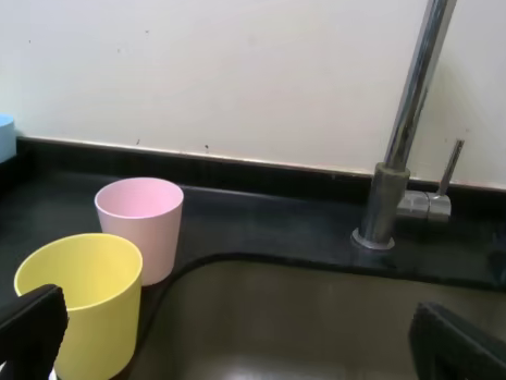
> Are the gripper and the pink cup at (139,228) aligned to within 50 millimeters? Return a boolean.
False
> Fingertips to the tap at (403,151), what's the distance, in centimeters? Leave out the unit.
34.5
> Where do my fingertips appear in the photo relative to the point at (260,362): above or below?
Above
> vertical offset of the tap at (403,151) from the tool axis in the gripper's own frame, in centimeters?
down 7.5
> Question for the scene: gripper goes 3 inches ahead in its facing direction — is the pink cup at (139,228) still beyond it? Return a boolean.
True
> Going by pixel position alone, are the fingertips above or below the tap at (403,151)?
Below
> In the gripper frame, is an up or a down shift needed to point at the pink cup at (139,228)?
down
